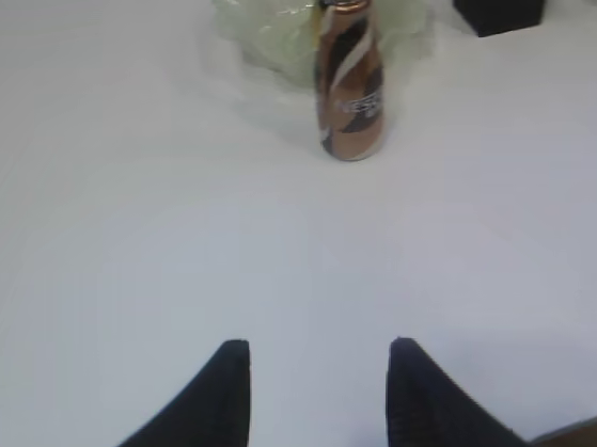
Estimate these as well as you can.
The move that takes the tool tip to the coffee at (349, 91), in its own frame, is 2.8 centimetres to the right, 3.3 centimetres up and 32.2 centimetres forward.
